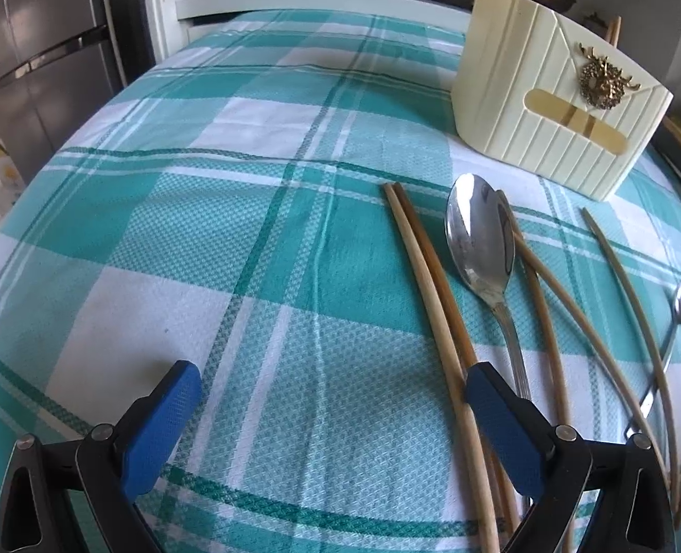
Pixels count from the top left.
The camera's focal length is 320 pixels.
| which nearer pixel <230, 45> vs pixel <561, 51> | pixel <561, 51> |
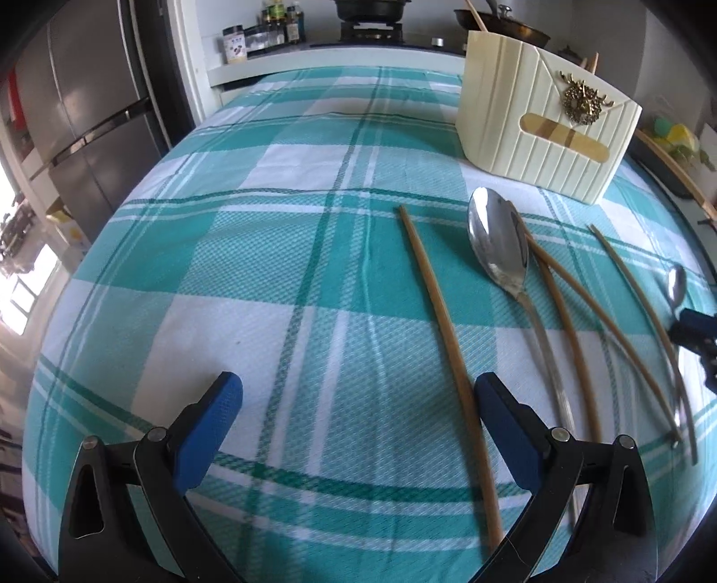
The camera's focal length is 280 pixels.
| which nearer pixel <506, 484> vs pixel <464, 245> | pixel <506, 484> |
